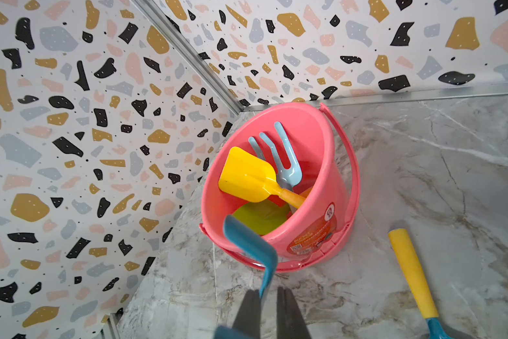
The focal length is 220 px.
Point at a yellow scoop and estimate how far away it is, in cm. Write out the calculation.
Position in the image: (247, 180)
Opposite edges: (256, 202), (270, 165)
Size in the image = √((270 - 256)² + (202 - 165)²) = 40 px
True size ≈ 6.1 cm
Depth = focal length × true size / size in the image = 220 × 6.1 / 40 = 33.5 cm
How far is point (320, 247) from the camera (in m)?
0.282
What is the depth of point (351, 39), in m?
0.417
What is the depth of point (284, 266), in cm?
29.3
